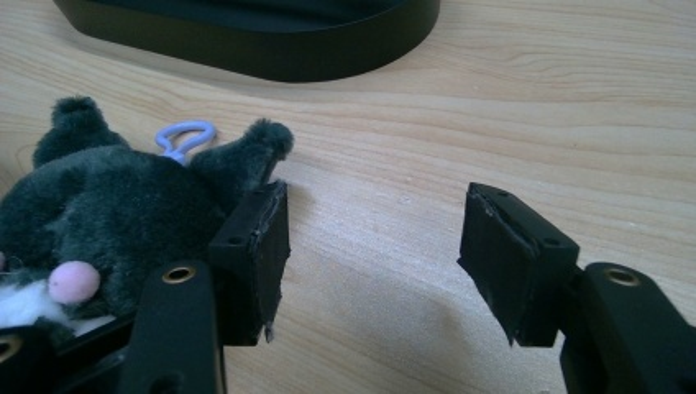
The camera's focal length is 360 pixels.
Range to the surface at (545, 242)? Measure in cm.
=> 7.2 centimeters
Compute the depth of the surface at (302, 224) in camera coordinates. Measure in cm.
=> 14.4 centimeters
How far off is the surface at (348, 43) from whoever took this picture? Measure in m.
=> 0.176 meters
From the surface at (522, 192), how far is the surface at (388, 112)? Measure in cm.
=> 7.2 centimeters
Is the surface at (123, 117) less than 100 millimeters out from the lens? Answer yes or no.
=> No
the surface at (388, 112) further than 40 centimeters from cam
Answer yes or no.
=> No
